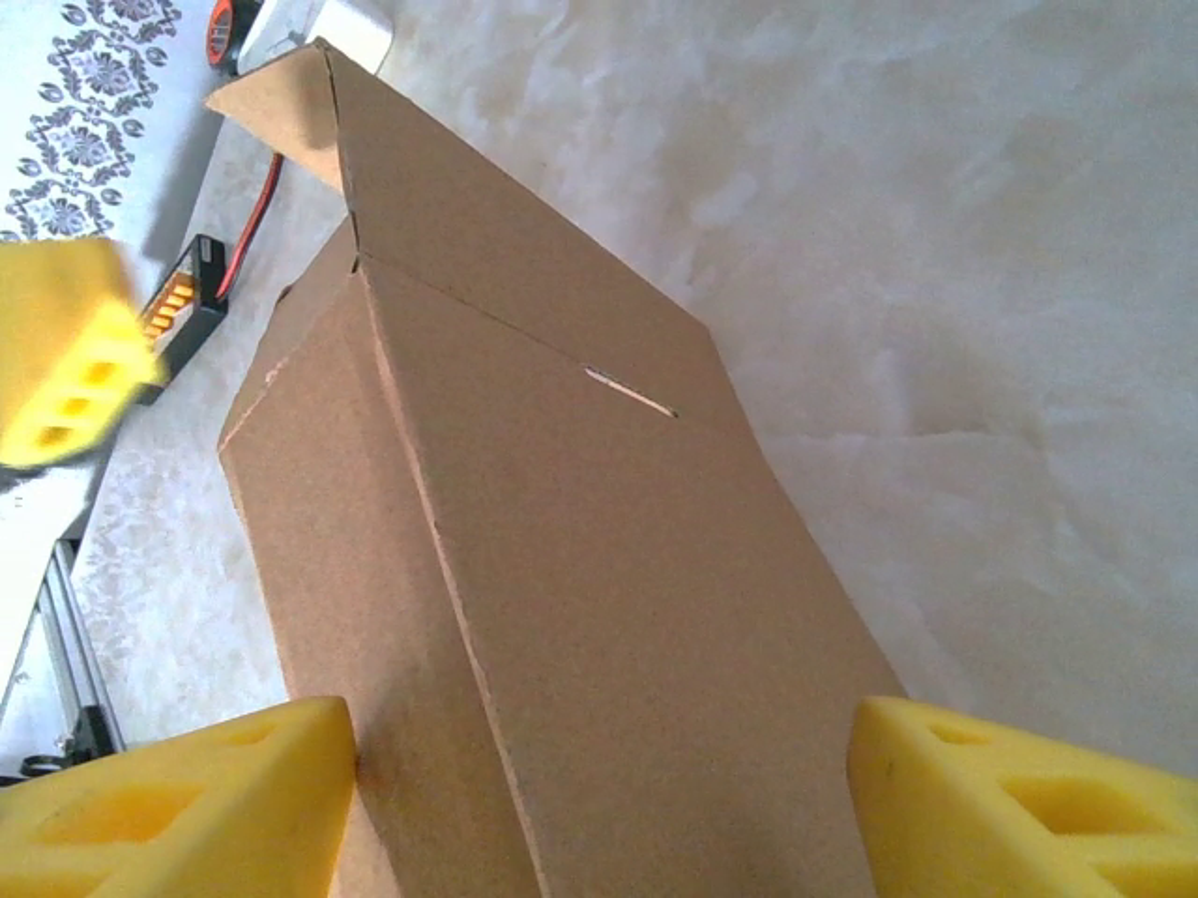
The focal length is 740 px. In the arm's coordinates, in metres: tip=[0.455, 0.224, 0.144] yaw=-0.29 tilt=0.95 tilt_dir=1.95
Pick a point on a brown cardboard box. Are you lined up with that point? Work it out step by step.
Brown cardboard box: at (530, 541)
Where the gripper would land if lowered straight down: (604, 735)
Gap right in the picture ≈ -0.007 m
Gap up in the picture ≈ 0.024 m
Picture right, in the arm's axes = (cos(yaw), sin(yaw)) = (cos(-0.29), sin(-0.29)) = (0.958, -0.286)
Picture up, in the arm's axes = (-sin(yaw), cos(yaw)) = (0.286, 0.958)
Move = gap right × picture right + gap up × picture up = -0.007 × (0.958, -0.286) + 0.024 × (0.286, 0.958) = (0.000, 0.025) m
New position = tip + move = (0.455, 0.224) + (0.000, 0.025) = (0.455, 0.249) m
Length of the move = √(0.000² + 0.025²) = 0.025 m
Lined up (within 0.02 m)? 0.025 ≥ 0.02, so no
